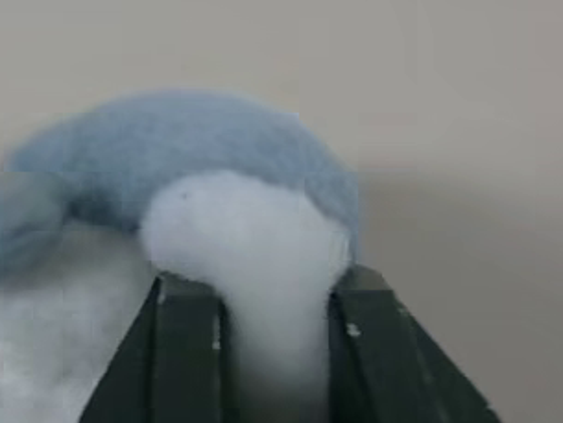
<question>camera distance: the fluffy white-and-grey toy at (126,259) less than point (436,388)?
A. No
B. Yes</question>
<answer>A</answer>
<question>Give me the range from the camera to point (41,165).
A. 0.10 m
B. 0.02 m
C. 0.05 m</question>
<answer>A</answer>
<question>Estimate the distance between the camera and point (71,331).
A. 0.14 m
B. 0.09 m</question>
<answer>B</answer>
<question>Tell me the distance from the viewpoint to point (133,224).
A. 0.09 m
B. 0.15 m</question>
<answer>A</answer>
<question>depth of point (26,418)
A. 0.09 m
B. 0.15 m</question>
<answer>A</answer>
<question>How far is point (226,111) from me, looking through this camera?
A. 0.10 m
B. 0.07 m</question>
<answer>A</answer>
